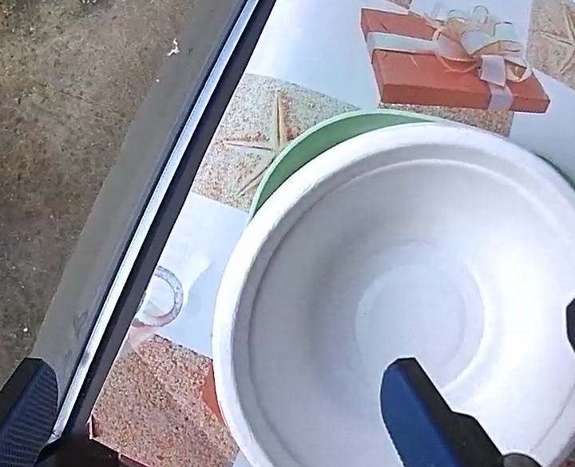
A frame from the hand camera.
- What distance is the point at (x=557, y=160) from the camera at?
- 196 mm
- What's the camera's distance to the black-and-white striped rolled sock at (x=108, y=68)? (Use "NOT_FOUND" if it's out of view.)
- NOT_FOUND
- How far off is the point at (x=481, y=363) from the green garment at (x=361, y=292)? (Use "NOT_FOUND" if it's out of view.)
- NOT_FOUND
- Check whether the camera can see a white foam bowl.
- yes
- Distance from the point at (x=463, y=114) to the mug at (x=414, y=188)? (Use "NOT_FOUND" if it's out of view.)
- NOT_FOUND
